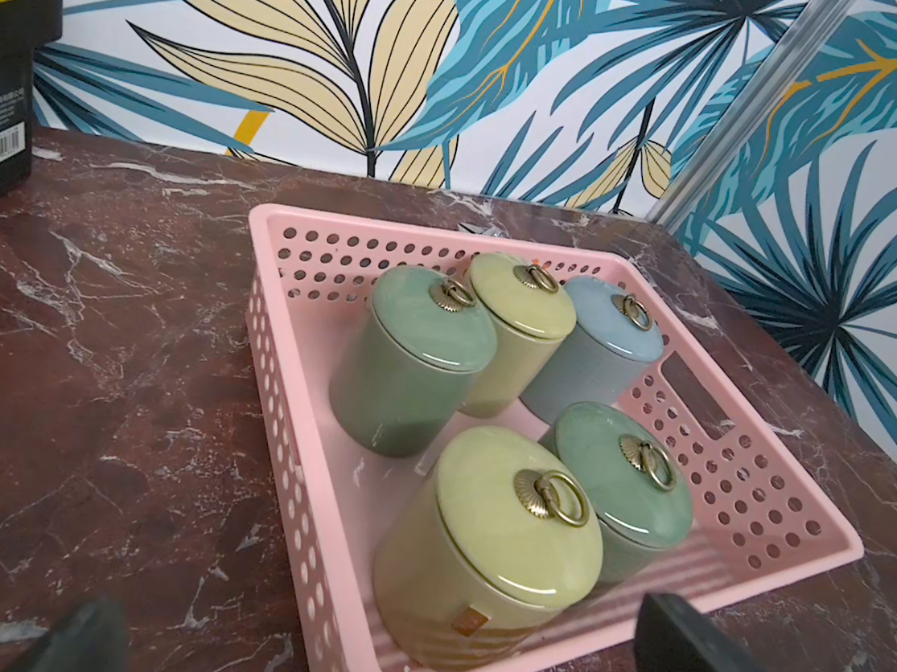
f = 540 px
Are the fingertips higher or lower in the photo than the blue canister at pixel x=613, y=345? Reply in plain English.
In the photo, the fingertips appear lower than the blue canister at pixel x=613, y=345.

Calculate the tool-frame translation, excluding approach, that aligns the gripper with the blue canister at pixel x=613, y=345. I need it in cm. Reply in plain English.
In the gripper's own frame, pointing the fingers straight at the blue canister at pixel x=613, y=345 calls for a shift of 16.0 centimeters to the right and 9.8 centimeters down.

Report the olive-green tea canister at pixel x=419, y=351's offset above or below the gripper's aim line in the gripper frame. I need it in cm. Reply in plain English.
The up/down offset of the olive-green tea canister at pixel x=419, y=351 from the tool axis, in the gripper's frame, is 6.1 centimeters down.

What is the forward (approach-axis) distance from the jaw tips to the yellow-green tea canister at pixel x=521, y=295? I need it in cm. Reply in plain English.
Along where the gripper points, the separation between its tips and the yellow-green tea canister at pixel x=521, y=295 is 25.5 centimeters.

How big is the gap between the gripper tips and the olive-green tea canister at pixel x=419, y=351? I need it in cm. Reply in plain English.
From the fingertips, the distance to the olive-green tea canister at pixel x=419, y=351 comes to 19.8 centimeters.

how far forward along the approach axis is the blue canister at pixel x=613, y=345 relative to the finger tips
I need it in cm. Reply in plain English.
Measured along the approach axis, the fingertips are short of the blue canister at pixel x=613, y=345 by 25.7 centimeters.

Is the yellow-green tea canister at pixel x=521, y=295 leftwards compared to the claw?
no

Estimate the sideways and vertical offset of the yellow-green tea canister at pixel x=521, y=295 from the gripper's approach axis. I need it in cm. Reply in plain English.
The alignment correction needed for the yellow-green tea canister at pixel x=521, y=295 in the gripper's own frame is 9.3 centimeters to the right and 6.2 centimeters down.

